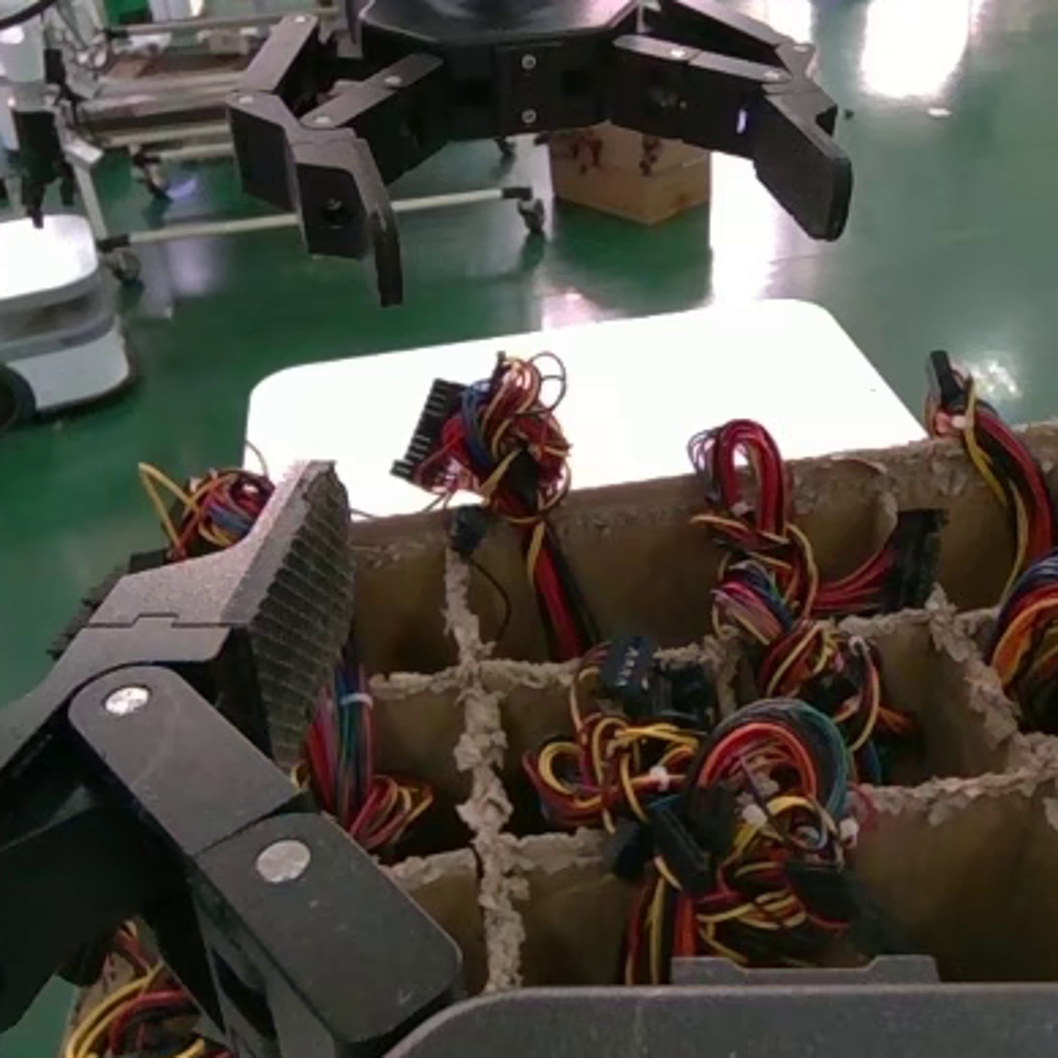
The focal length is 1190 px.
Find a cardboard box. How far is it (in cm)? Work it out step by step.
Position in the image: (635, 175)
Endpoints: (550, 157), (709, 193)
Apparent size = √((709 - 550)² + (193 - 157)²) = 163 px
True size ≈ 42.5 cm
Depth = focal length × true size / apparent size = 1190 × 42.5 / 163 = 310.3 cm
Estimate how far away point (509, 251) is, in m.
2.988
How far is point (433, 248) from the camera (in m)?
2.997
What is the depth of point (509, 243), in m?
3.028
